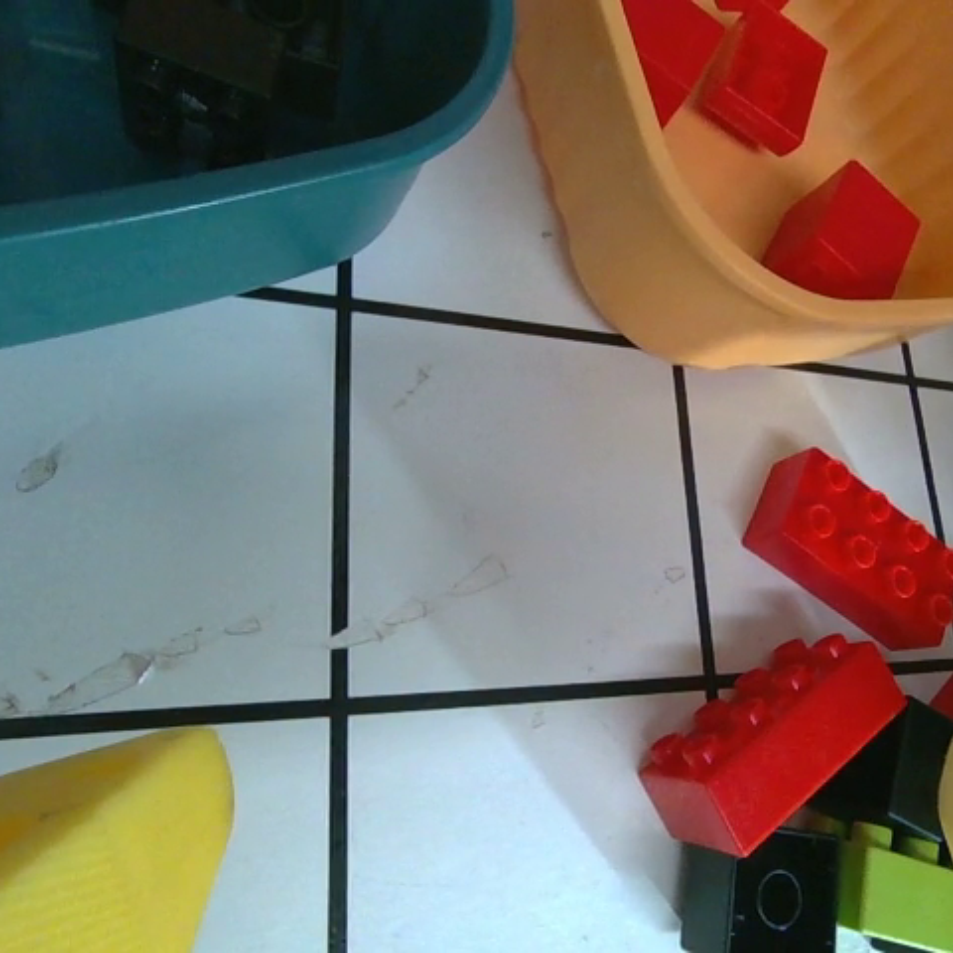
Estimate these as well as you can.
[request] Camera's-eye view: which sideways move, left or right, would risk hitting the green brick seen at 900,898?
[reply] right
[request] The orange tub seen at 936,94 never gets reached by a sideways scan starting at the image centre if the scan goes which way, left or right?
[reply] left
